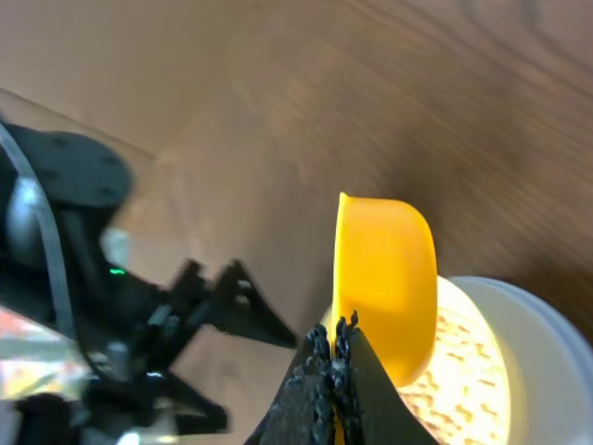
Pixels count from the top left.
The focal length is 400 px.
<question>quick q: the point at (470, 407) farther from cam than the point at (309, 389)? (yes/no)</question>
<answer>yes</answer>
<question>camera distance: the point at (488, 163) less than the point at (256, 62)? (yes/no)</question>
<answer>yes</answer>
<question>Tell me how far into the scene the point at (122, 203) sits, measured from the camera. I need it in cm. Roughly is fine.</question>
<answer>about 24 cm</answer>
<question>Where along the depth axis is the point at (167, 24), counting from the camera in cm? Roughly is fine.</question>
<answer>about 77 cm</answer>
